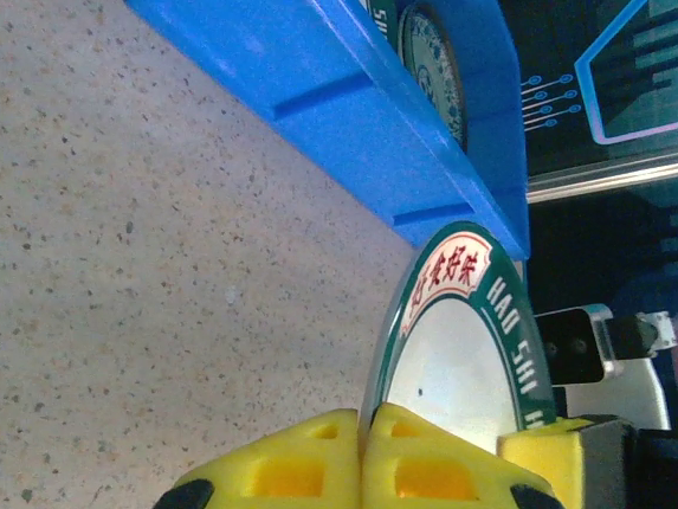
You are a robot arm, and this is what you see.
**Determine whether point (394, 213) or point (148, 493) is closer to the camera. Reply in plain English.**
point (148, 493)

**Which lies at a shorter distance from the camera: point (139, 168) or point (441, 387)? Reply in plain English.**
Point (441, 387), I think.

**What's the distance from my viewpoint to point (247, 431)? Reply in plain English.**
Depth: 24.1 cm.

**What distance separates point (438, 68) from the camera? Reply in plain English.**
Roughly 46.0 cm.

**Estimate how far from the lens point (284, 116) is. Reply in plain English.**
The depth is 26.8 cm.

